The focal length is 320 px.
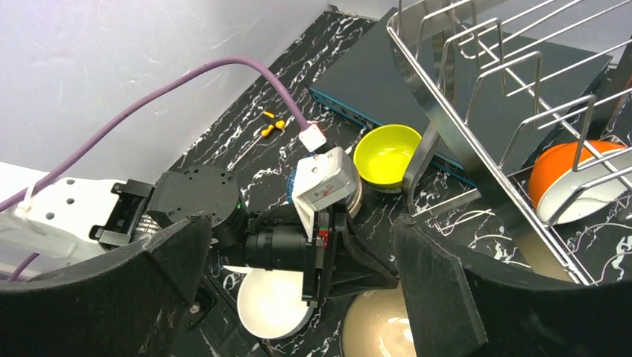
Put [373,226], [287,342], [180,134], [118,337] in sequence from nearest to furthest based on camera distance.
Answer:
[118,337] → [287,342] → [373,226] → [180,134]

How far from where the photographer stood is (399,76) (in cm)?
63.4

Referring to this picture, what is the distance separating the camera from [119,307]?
80mm

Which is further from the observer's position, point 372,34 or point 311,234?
point 372,34

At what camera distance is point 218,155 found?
76.7 cm

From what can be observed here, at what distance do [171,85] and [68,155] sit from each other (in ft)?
1.446

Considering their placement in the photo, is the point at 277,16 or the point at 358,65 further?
the point at 277,16

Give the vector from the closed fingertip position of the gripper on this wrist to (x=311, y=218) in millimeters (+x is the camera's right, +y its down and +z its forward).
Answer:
(4, 12, 114)

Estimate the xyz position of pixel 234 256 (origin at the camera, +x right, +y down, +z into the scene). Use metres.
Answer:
(-0.076, 0.070, 0.299)

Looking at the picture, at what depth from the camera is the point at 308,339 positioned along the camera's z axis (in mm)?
485

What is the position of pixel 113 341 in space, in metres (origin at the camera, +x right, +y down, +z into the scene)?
(-0.049, 0.039, 0.078)

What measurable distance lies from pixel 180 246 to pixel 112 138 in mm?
706

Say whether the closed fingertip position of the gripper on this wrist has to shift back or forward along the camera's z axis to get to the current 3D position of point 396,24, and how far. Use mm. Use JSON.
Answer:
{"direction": "forward", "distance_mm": 58}

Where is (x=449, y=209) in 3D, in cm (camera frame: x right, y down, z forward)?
(20.0, 4.1, 48.3)

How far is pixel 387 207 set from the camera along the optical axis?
549mm

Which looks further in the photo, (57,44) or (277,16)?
(277,16)

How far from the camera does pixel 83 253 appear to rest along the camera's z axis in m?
0.303

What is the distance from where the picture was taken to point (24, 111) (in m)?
0.567

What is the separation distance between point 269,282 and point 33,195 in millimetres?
326

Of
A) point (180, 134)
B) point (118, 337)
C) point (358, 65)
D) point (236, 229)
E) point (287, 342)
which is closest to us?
point (118, 337)

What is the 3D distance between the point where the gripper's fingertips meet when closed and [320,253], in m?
0.142

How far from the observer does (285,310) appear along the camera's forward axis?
0.495 m

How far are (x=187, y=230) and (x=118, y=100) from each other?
0.679 metres

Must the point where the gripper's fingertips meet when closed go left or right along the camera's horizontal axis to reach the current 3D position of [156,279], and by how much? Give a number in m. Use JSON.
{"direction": "left", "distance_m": 0.041}

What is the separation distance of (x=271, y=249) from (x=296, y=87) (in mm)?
582

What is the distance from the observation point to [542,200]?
14.41 inches

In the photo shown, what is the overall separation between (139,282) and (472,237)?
18.95 inches
